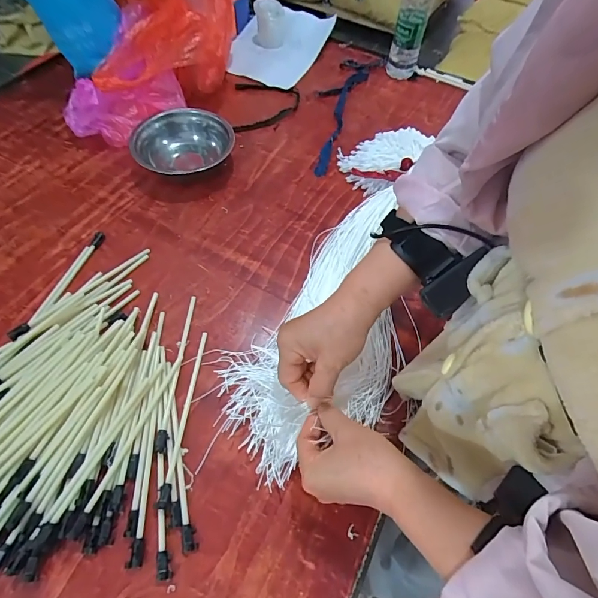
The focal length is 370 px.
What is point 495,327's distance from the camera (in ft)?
0.887

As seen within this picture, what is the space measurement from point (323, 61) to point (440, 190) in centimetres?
69.5

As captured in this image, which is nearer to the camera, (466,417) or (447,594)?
(447,594)

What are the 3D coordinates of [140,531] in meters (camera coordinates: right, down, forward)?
(-0.156, 0.228, 0.368)

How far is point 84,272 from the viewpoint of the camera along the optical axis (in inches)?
20.87

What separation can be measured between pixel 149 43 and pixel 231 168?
26.2 cm

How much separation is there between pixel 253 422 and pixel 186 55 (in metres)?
0.616

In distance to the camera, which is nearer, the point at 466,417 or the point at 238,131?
the point at 466,417

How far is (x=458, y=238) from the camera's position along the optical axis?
0.327 m

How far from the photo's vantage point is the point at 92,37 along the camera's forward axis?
66.2cm

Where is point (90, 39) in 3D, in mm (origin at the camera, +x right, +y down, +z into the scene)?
(-370, -461, 665)

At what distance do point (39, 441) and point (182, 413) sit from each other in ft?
0.459

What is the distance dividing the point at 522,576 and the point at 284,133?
701mm

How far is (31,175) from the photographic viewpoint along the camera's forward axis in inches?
24.74

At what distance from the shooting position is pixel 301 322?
36.2 cm

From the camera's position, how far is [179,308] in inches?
20.06

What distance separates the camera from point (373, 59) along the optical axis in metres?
0.853

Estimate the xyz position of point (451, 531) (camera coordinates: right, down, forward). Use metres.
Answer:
(0.104, 0.158, 0.255)

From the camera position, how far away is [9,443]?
1.230ft

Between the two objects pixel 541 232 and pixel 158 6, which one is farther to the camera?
pixel 158 6

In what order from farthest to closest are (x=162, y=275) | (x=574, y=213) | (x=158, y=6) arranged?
(x=158, y=6) → (x=162, y=275) → (x=574, y=213)

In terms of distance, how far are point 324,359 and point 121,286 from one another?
325 mm

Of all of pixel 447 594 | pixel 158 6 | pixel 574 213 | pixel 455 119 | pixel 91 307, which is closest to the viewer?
pixel 574 213
